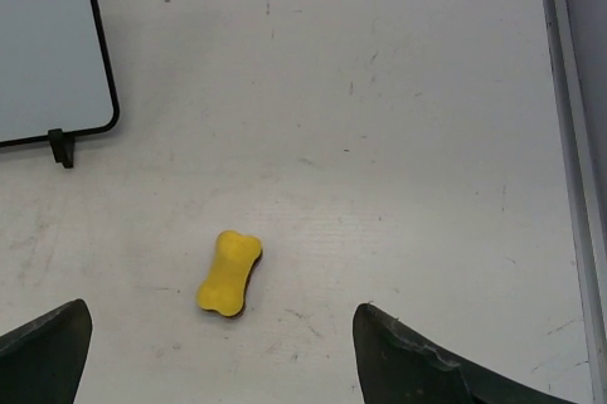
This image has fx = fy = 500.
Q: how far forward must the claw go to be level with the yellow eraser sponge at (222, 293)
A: 15.4 cm
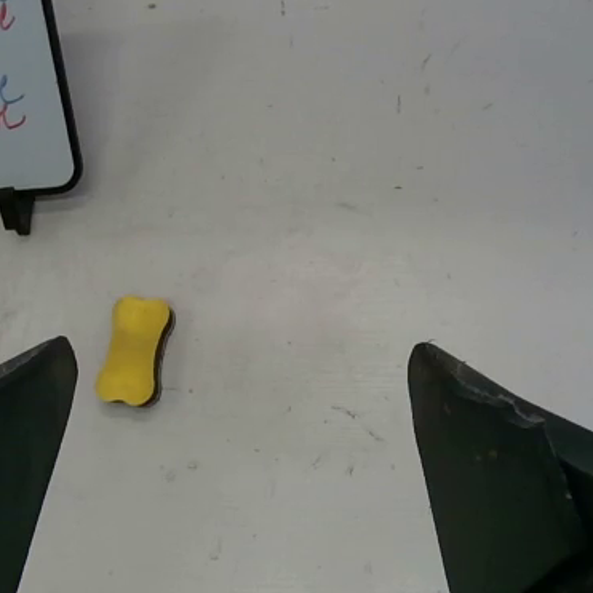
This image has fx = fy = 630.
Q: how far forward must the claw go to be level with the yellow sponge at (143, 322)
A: 16.4 cm
